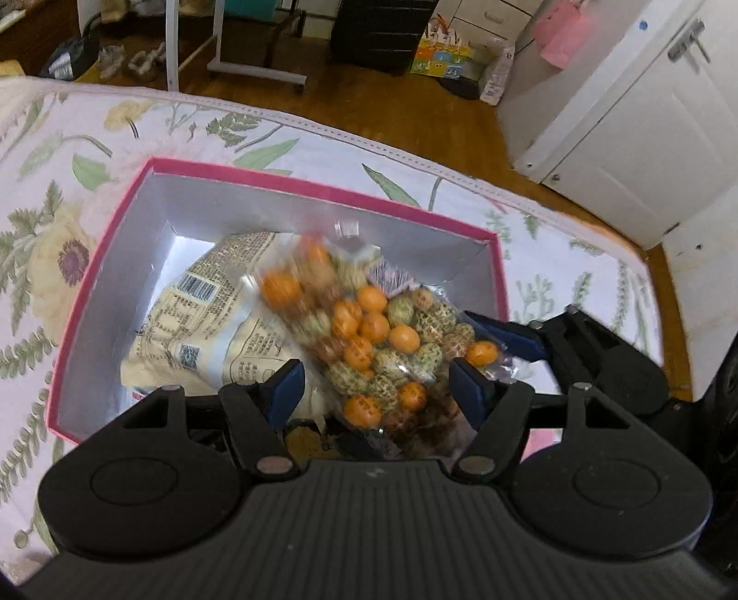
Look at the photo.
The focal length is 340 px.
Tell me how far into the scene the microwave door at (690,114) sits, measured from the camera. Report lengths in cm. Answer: Not visible
How far is the point at (85,203) from where the picture was taken, in cm? Answer: 27.4 cm
Find a pink box. Give the pixel, then the depth in cm. Answer: (323,187), 23.7 cm
Compared with the point at (271,108), is the point at (504,348) closer to the camera? Answer: Yes
Of the point at (375,220) and the cream packet at (203,314), which lies nearer to the camera? Answer: The cream packet at (203,314)
